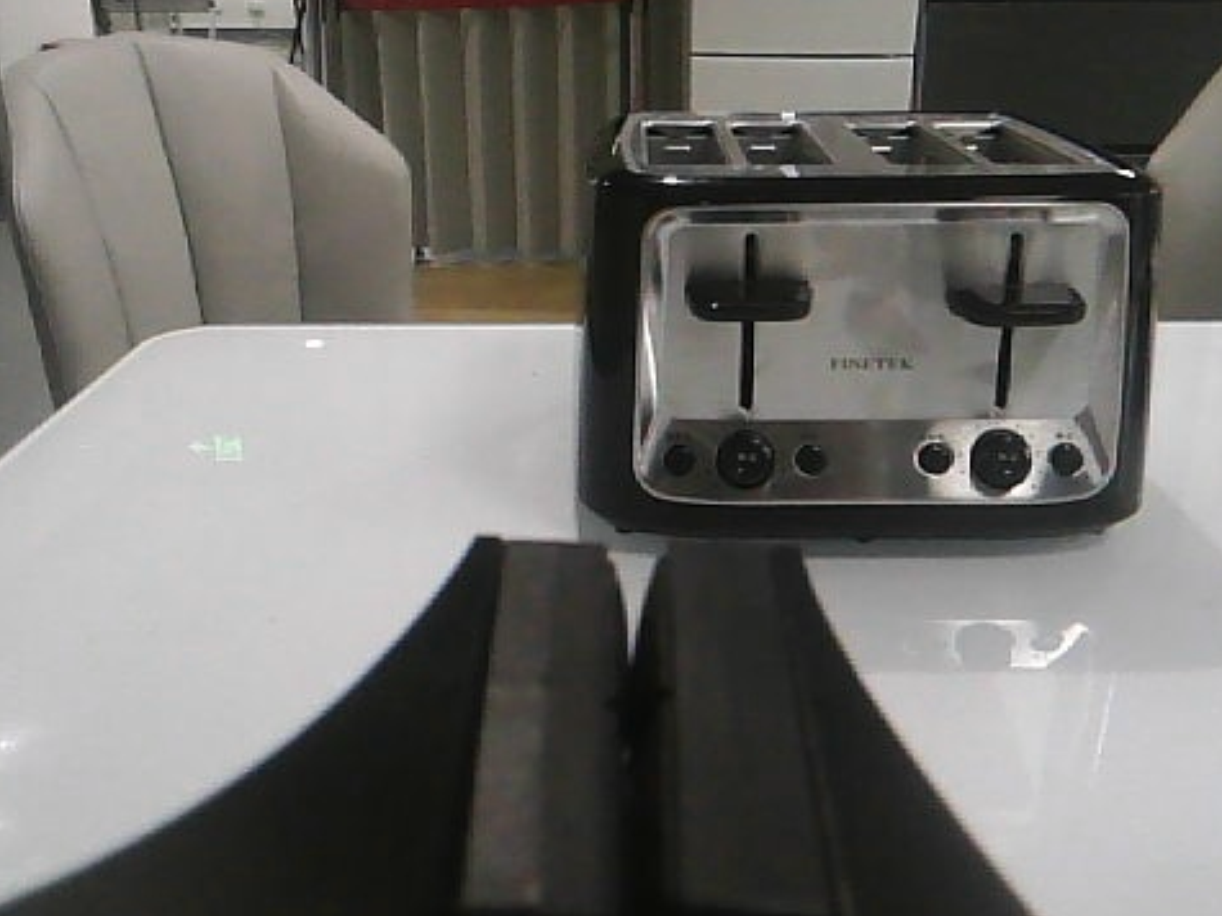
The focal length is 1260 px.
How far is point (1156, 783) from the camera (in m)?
0.426
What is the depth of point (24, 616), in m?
0.535
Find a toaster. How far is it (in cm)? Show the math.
Position in the image: (868, 325)
Endpoints: (585, 325), (1151, 325)
Size in pixels = 1151 − 585 = 566 px
True size ≈ 25.2 cm
Distance = focal length × true size ÷ size in pixels = 1260 × 25.2 ÷ 566 = 56.1 cm
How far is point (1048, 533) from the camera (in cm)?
58.3
